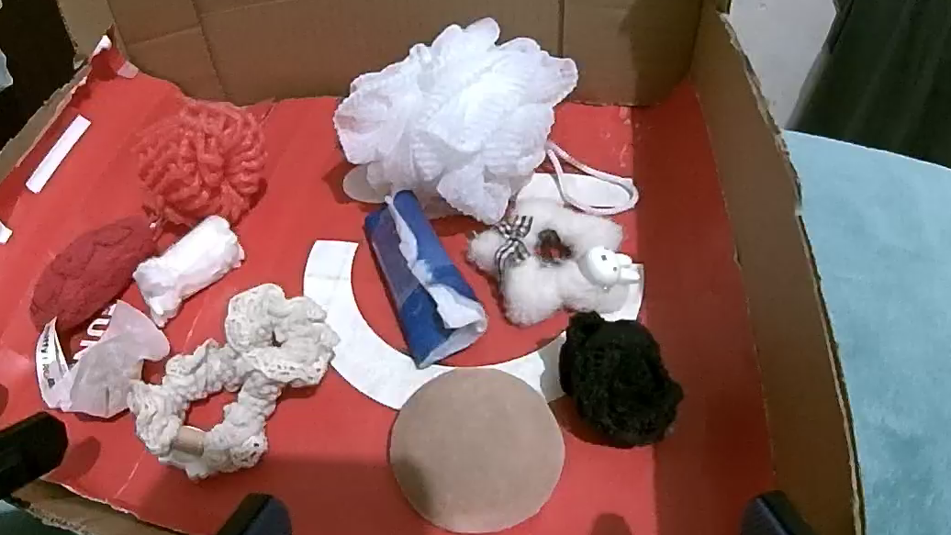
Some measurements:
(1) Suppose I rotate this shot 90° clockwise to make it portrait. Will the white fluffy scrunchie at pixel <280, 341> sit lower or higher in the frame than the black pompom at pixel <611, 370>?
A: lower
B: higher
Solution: B
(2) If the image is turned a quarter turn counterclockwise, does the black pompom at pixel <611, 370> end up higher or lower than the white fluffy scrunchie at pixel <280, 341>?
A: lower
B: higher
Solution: B
